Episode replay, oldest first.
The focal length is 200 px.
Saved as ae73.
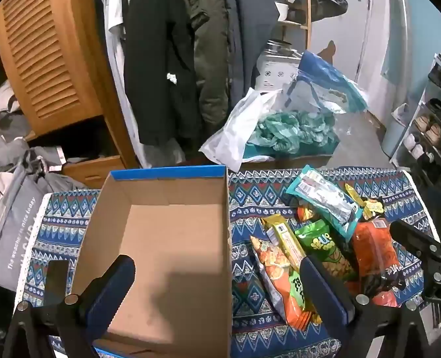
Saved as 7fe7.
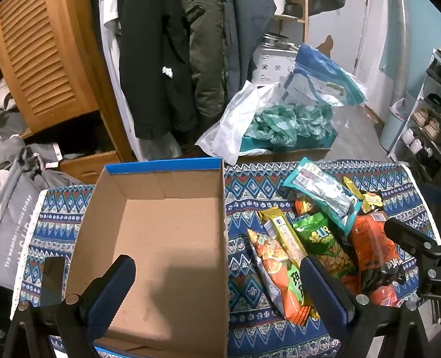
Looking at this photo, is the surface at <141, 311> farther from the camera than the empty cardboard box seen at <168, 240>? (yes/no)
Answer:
No
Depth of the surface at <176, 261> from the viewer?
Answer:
Looks like 32.7 cm.
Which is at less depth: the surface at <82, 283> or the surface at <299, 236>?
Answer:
The closer one is the surface at <82, 283>.
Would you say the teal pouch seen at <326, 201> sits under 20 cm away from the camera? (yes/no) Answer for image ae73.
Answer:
No
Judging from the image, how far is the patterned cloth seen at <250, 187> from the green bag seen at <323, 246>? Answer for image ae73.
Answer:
approx 19.3 cm
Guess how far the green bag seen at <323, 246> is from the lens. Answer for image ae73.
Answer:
I'd estimate 30.2 cm.
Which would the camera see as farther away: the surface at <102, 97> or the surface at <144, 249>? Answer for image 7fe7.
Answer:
The surface at <102, 97> is more distant.
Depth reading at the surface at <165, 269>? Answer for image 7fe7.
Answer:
That's 31.6 cm.
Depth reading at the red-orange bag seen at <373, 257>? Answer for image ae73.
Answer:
Close to 25.1 cm.
